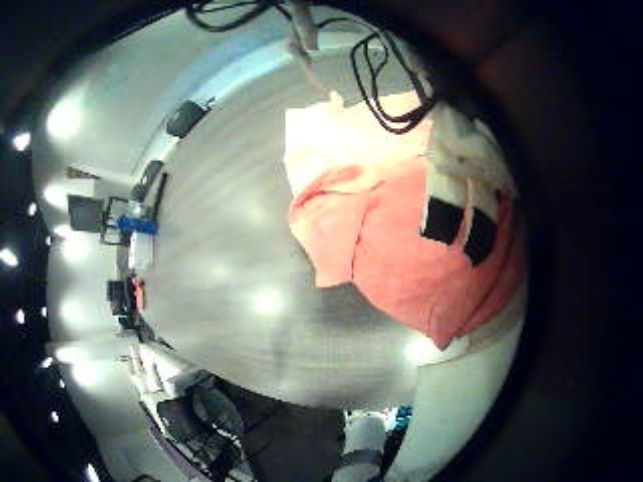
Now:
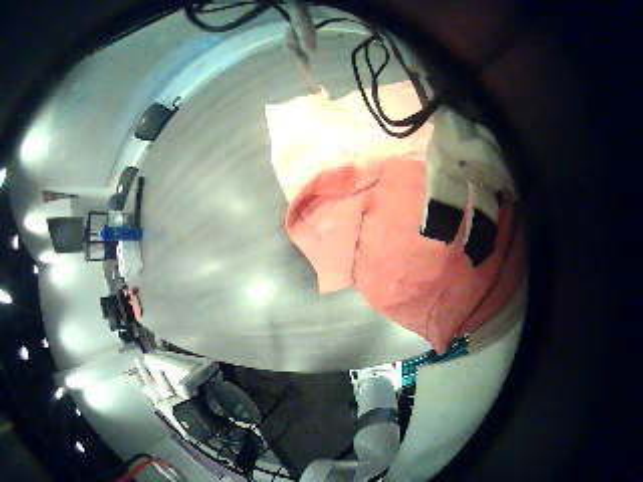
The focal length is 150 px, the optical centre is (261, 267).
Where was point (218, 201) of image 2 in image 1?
[237, 210]
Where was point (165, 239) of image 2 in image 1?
[179, 239]
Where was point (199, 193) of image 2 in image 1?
[220, 199]
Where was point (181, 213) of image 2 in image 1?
[199, 216]
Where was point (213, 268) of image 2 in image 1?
[222, 278]
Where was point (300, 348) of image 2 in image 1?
[299, 378]
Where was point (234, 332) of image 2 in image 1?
[232, 347]
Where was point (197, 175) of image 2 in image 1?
[221, 180]
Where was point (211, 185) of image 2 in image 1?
[233, 192]
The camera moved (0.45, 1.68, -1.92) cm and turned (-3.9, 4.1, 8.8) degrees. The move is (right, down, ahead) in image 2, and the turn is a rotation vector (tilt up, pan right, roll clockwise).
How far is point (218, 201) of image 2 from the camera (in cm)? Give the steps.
In image 1: (237, 210)
Lens distortion: small
Without the rotation = (237, 210) rotated by (3.9, -4.1, -8.8) degrees = (215, 202)
Disparity in x = 215 - 218 = -3 px, too small to triangulate
Depth: about 36.0 cm
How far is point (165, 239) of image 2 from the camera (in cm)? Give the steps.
In image 1: (179, 239)
Lens distortion: too large to triangulate
Depth: about 50.9 cm
